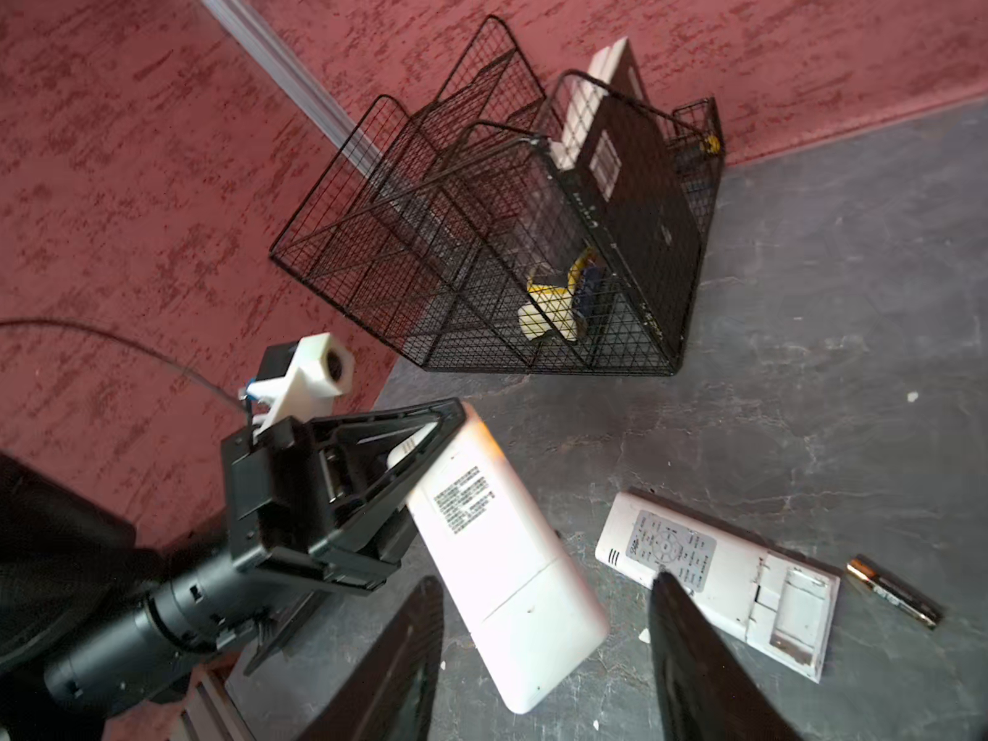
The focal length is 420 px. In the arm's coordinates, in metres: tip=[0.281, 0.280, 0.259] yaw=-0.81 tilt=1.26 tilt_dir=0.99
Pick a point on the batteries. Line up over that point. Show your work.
Batteries: pixel (895, 590)
Where the gripper would land: (769, 688)
Gap right in the picture ≈ 0.081 m
Gap up in the picture ≈ 0.037 m
Picture right, in the arm's axes = (cos(yaw), sin(yaw)) = (cos(-0.81), sin(-0.81)) = (0.689, -0.724)
Picture up, in the arm's axes = (-sin(yaw), cos(yaw)) = (0.724, 0.689)
Move = gap right · picture right + gap up · picture up = 0.081 · (0.689, -0.724) + 0.037 · (0.724, 0.689) = (0.083, -0.033) m
Goal = tip + move = (0.281, 0.280) + (0.083, -0.033) = (0.364, 0.247) m
Length of the move = √(0.083² + (-0.033)²) = 0.089 m
Already lined up (within 0.02 m)? 0.089 ≥ 0.02, so no
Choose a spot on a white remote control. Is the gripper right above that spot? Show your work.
White remote control: pixel (506, 578)
Where the gripper would land: (769, 688)
Gap right in the picture ≈ -0.067 m
Gap up in the picture ≈ 0.031 m
Picture right, in the arm's axes = (cos(yaw), sin(yaw)) = (cos(-0.81), sin(-0.81)) = (0.689, -0.724)
Picture up, in the arm's axes = (-sin(yaw), cos(yaw)) = (0.724, 0.689)
Move = gap right · picture right + gap up · picture up = -0.067 · (0.689, -0.724) + 0.031 · (0.724, 0.689) = (-0.024, 0.070) m
Goal = tip + move = (0.281, 0.280) + (-0.024, 0.070) = (0.257, 0.350) m
Length of the move = √((-0.024)² + 0.070²) = 0.074 m
Lined up (within 0.02 m)? 0.074 ≥ 0.02, so no
